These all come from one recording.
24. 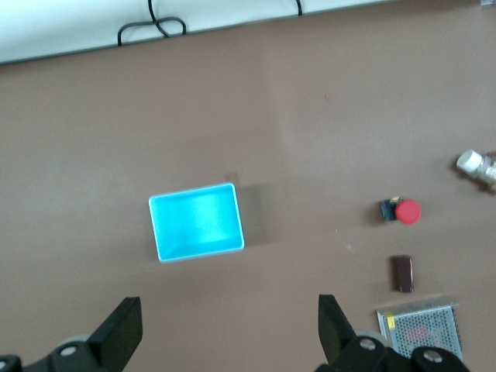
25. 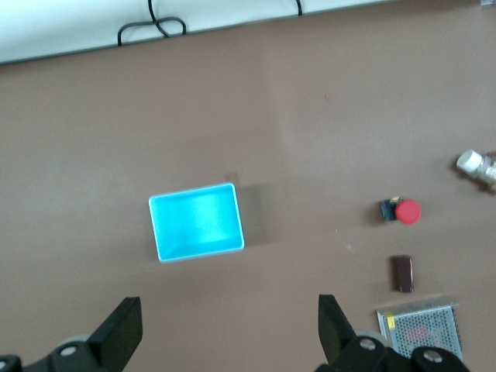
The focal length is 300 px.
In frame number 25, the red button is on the right.
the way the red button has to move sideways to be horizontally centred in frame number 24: left.
